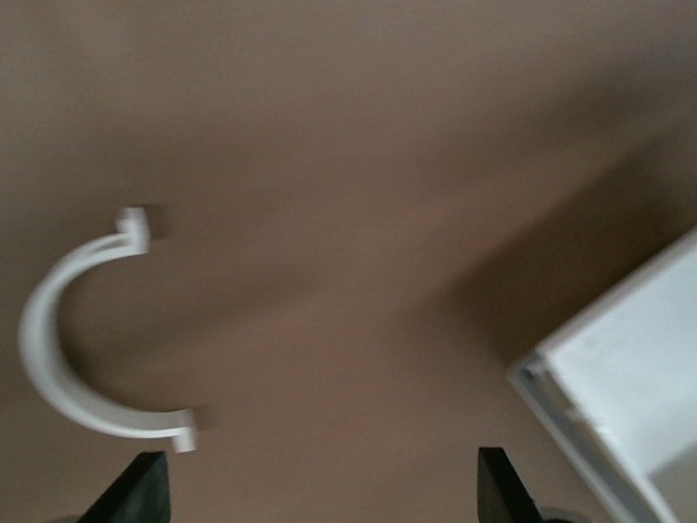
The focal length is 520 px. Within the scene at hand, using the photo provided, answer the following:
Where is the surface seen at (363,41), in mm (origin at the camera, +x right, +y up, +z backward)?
(10, 149, -353)

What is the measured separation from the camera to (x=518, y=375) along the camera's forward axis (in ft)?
1.55

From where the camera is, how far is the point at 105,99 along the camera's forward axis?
33.6cm

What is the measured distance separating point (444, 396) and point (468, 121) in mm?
245

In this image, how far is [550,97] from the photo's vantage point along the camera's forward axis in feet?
1.29

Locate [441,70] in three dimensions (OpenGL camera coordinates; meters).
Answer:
(0.066, 0.136, -0.370)

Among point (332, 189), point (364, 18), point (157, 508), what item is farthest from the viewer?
point (332, 189)

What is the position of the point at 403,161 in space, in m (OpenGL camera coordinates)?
(0.041, 0.075, -0.389)

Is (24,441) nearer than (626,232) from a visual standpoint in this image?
Yes

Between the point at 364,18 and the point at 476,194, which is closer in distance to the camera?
the point at 364,18

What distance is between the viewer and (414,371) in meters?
0.46

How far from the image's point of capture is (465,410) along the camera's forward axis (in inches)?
19.17

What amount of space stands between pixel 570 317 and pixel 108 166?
1.313 ft

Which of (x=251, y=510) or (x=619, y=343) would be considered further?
(x=251, y=510)

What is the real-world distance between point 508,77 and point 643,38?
4.43 inches

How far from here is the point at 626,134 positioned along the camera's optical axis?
41.6 centimetres

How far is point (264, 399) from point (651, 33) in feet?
1.38

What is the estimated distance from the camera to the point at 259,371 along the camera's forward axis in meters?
0.43

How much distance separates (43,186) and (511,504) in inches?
13.71

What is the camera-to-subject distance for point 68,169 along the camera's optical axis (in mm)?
347

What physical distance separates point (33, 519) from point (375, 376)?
0.31m

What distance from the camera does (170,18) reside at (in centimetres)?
32.7

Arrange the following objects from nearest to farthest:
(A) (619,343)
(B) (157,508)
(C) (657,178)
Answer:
(B) (157,508), (A) (619,343), (C) (657,178)
